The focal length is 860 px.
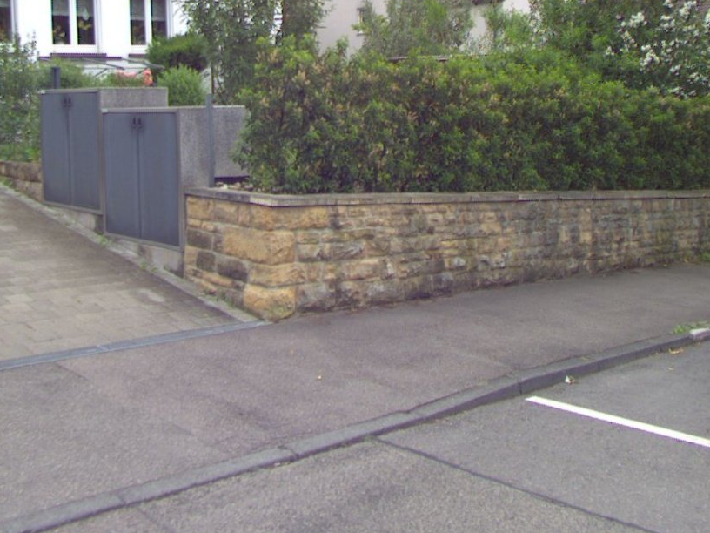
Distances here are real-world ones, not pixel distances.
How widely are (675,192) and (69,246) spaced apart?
7.86 meters

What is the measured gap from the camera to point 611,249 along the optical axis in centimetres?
1071

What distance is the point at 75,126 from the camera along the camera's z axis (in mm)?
8732

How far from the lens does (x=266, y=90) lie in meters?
7.23

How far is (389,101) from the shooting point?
8.03m

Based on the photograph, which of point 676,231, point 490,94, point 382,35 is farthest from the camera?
point 382,35

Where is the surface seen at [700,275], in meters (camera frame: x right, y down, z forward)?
(4.32, 0.07, 11.61)

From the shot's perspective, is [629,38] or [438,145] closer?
[438,145]

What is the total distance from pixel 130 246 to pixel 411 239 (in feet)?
8.85

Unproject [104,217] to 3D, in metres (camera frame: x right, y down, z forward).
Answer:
(-2.53, -0.47, 8.55)

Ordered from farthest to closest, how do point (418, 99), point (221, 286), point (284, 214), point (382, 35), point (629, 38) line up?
point (382, 35)
point (629, 38)
point (418, 99)
point (221, 286)
point (284, 214)

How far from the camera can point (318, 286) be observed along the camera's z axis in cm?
717

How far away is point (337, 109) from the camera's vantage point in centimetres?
750

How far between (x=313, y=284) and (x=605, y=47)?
10455 mm

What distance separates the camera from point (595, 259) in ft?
34.3

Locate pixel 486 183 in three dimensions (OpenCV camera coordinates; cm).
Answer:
(143, -89, 967)

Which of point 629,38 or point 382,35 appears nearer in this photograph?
point 629,38

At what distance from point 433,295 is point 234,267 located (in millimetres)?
2049

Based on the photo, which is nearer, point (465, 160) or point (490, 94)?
point (465, 160)

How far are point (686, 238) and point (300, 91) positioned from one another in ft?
23.5

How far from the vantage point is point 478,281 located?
8813 mm

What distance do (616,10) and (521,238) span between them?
909 cm

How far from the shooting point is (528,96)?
9724 mm
